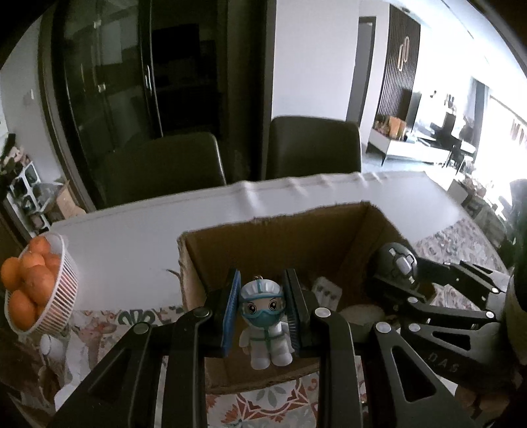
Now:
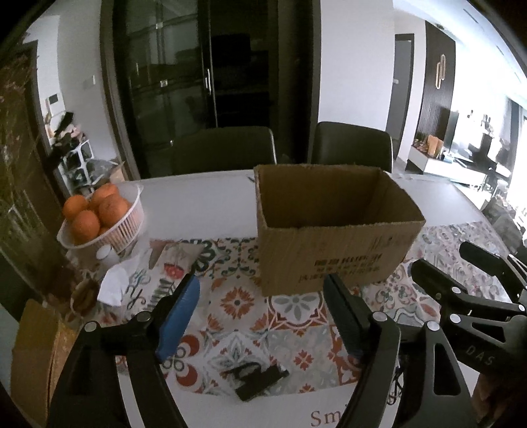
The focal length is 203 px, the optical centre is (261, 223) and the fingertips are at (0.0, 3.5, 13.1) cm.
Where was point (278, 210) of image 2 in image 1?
[224, 272]
